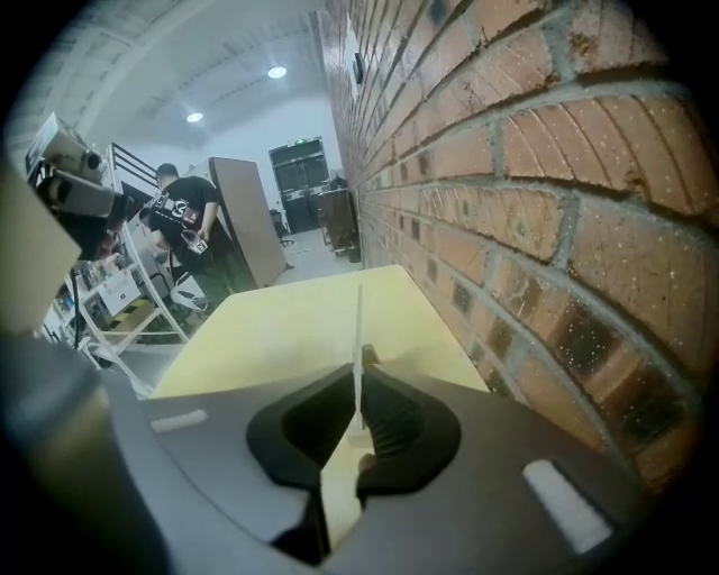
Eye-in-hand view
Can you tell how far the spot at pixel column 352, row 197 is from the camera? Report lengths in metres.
Approx. 2.47 m

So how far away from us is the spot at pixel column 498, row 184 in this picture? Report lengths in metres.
Approx. 0.11 m

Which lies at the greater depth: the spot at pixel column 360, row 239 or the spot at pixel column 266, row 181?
The spot at pixel column 266, row 181

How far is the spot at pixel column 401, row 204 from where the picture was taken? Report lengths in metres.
Approx. 0.39 m

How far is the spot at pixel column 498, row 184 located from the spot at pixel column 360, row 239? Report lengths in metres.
Approx. 2.36 m

